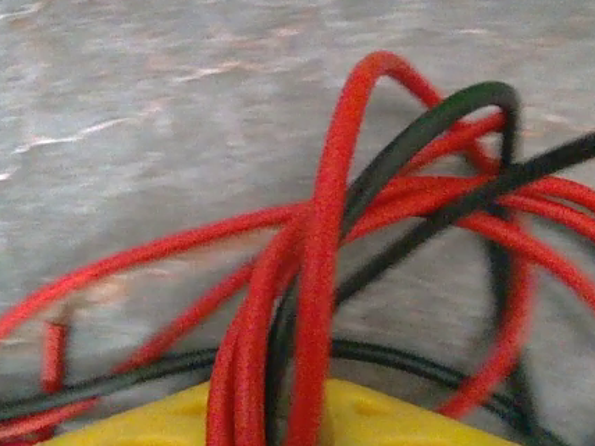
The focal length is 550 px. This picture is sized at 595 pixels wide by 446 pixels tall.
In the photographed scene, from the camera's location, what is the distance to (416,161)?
0.09 m

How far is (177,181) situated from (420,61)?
0.05 meters

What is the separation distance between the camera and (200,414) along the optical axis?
0.260ft

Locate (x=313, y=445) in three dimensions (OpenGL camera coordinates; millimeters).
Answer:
(2, -27, -67)

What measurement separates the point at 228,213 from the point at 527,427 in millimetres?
66

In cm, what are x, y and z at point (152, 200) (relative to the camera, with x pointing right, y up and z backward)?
(-2.7, 0.4, -10.2)

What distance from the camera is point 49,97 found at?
0.10 meters

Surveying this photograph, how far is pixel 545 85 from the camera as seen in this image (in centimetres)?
9.6

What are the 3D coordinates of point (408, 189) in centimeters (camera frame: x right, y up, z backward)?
(1.9, 0.6, -9.2)

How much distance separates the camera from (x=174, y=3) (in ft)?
0.33

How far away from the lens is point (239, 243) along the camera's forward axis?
0.332 ft

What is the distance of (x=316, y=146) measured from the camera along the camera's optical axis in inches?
3.91

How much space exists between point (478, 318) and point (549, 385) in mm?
17

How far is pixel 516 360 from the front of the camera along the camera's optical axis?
9.8cm

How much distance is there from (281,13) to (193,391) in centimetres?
6.7

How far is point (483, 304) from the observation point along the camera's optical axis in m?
0.10

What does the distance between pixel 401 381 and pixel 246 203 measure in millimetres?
43
